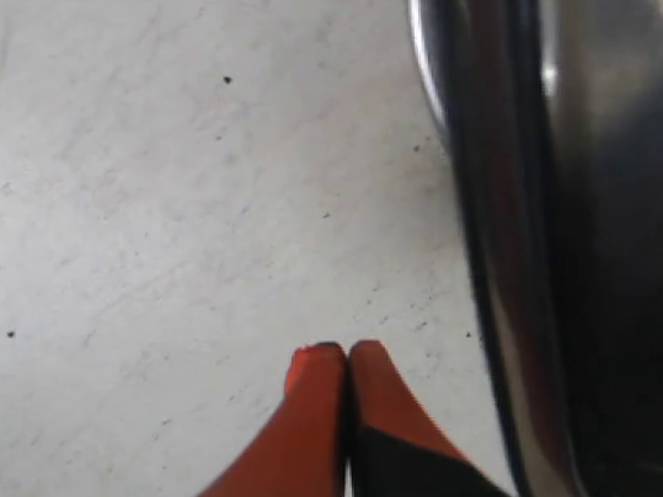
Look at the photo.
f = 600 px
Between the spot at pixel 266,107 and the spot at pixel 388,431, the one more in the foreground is the spot at pixel 388,431.
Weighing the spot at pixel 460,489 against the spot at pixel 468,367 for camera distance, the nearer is the spot at pixel 460,489.
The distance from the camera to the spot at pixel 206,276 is 6 inches.
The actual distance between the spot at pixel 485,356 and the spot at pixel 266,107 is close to 4 inches.
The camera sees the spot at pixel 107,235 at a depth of 6 inches.
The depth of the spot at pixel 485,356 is 7 inches.
